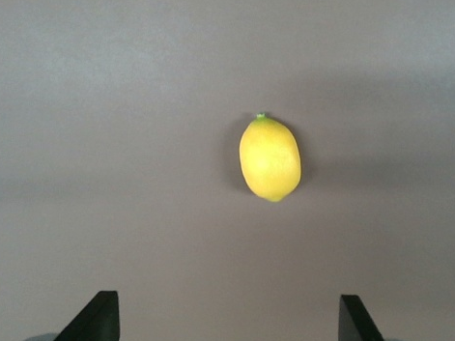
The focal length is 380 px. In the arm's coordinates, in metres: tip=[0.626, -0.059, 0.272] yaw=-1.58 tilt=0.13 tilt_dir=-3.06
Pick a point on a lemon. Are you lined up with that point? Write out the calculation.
Lemon: pixel (270, 157)
Where the gripper would land: (241, 172)
Error right in the picture ≈ 0.032 m
Error up in the picture ≈ 0.027 m
Picture right, in the arm's axes = (cos(yaw), sin(yaw)) = (cos(-1.58), sin(-1.58)) = (-0.009, -1.000)
Picture up, in the arm's axes = (-sin(yaw), cos(yaw)) = (1.000, -0.009)
Move = error right * picture right + error up * picture up = 0.032 * (-0.009, -1.000) + 0.027 * (1.000, -0.009) = (0.027, -0.032) m
Target = tip + move = (0.626, -0.059) + (0.027, -0.032) = (0.653, -0.091) m
Distance to move = sqrt(0.027^2 + (-0.032)^2) = 0.042 m
Lined up (within 0.02 m)? 0.042 >= 0.02, so no
